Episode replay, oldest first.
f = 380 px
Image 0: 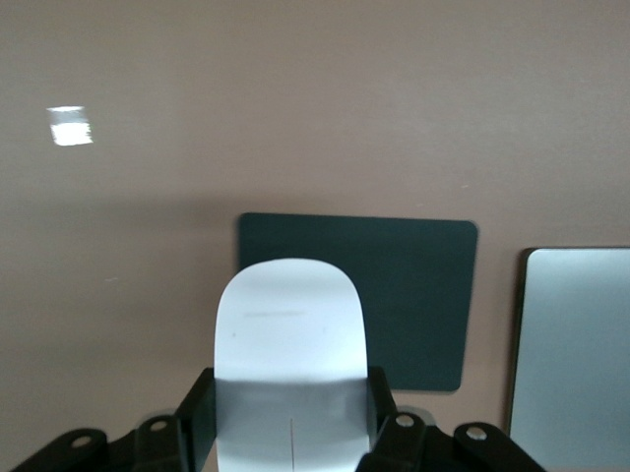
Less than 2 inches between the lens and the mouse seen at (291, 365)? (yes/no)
no
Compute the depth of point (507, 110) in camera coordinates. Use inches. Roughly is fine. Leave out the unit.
12
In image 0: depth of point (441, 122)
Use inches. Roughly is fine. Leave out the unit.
12
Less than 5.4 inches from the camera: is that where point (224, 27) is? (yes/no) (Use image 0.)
no
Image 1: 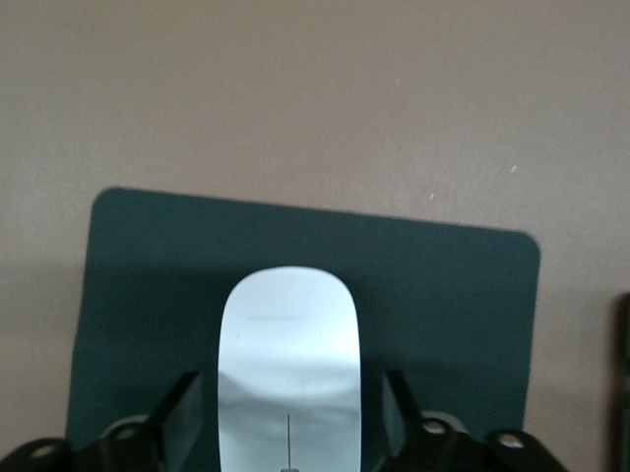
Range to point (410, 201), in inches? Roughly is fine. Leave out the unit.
7
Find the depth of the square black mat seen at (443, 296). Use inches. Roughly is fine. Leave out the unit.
7
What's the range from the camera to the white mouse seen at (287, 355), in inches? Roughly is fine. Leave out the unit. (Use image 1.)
6
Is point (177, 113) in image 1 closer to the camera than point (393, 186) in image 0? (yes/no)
yes
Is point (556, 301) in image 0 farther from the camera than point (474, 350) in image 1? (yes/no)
yes
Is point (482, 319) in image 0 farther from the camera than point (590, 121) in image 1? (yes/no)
yes
